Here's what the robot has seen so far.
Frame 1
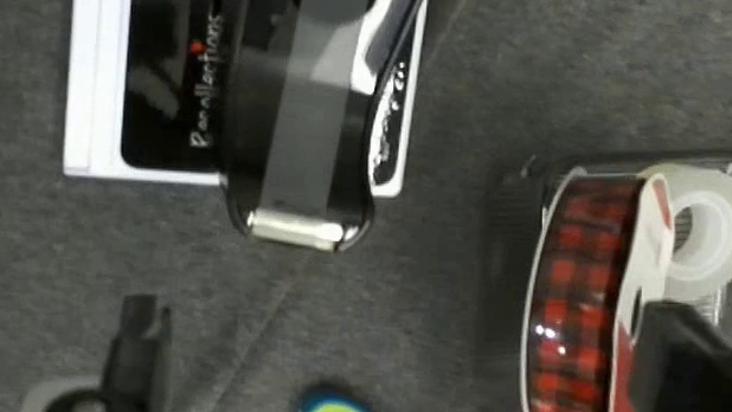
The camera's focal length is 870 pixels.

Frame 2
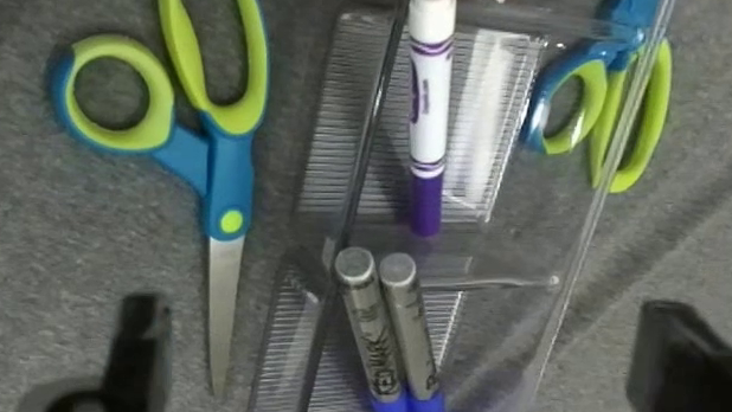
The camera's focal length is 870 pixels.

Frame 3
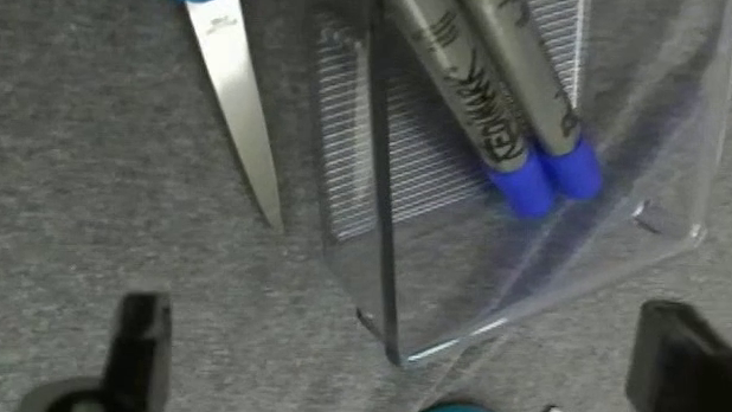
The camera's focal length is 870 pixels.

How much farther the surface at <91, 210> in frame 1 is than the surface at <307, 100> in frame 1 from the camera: 67 millimetres.
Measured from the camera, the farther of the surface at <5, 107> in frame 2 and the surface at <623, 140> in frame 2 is the surface at <623, 140> in frame 2.
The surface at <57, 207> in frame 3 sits 253 millimetres from the camera.
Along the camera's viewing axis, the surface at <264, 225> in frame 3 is 297 millimetres out.
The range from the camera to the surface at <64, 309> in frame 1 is 313 millimetres.
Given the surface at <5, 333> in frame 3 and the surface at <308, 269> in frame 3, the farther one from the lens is the surface at <308, 269> in frame 3.
